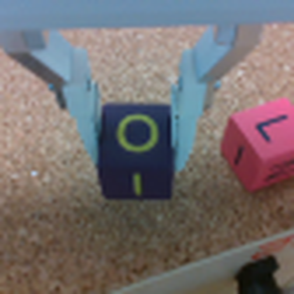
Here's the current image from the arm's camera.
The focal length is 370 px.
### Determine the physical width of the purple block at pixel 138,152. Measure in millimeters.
33 mm

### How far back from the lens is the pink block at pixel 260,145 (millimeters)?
191 mm

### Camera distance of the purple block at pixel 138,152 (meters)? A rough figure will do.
0.17 m

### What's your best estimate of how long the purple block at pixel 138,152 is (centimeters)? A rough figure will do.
5 cm

